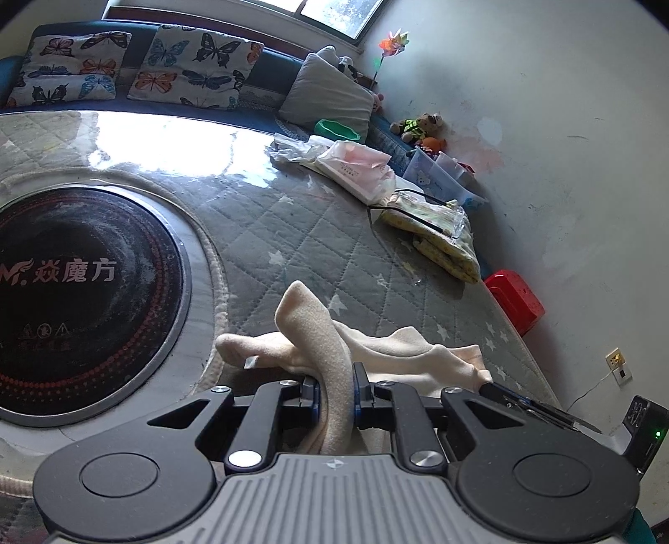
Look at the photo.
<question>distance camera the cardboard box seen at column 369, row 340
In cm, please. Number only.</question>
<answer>Cardboard box not visible.</answer>
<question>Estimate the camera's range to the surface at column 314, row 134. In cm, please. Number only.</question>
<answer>162.5</answer>
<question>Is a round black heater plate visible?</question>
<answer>Yes.</answer>
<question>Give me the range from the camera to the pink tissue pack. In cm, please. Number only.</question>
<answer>46.2</answer>
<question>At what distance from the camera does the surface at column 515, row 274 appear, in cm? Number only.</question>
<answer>133.1</answer>
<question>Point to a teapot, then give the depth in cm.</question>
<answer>Teapot not visible.</answer>
